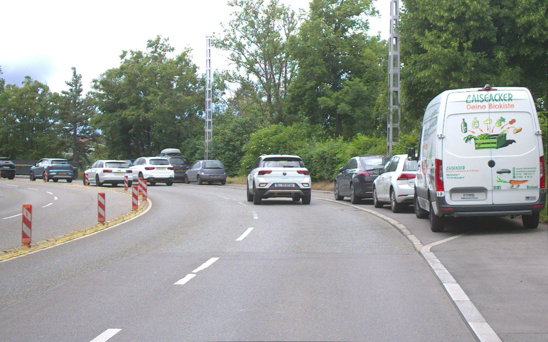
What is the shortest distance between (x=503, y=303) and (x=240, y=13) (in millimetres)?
58748

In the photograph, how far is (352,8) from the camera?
5261cm

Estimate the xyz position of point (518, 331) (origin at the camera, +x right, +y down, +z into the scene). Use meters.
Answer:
(2.12, 1.41, 8.41)

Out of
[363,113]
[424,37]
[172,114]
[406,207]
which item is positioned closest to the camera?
[406,207]

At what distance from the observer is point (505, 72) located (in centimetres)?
3348

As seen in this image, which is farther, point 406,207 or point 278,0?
point 278,0

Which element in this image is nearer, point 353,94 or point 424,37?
point 424,37

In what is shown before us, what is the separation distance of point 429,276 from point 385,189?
557 inches

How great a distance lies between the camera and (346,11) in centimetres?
5163

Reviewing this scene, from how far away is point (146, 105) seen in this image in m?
66.8

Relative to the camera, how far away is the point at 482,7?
32.4 m

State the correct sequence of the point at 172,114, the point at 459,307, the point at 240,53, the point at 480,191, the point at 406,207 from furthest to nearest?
the point at 240,53, the point at 172,114, the point at 406,207, the point at 480,191, the point at 459,307

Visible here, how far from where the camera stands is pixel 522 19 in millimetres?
32762

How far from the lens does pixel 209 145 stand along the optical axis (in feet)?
202

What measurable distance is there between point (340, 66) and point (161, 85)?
20.0 meters

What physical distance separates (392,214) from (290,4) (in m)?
45.3

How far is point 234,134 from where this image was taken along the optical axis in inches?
2365

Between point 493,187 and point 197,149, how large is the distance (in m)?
46.9

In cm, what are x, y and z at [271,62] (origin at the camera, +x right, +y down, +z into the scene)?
(-6, -710, 6666)

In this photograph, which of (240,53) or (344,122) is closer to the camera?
(344,122)

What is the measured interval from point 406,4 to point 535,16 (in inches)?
198

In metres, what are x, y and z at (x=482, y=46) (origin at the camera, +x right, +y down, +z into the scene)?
(7.37, -4.21, 34.21)

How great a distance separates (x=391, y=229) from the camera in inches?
780
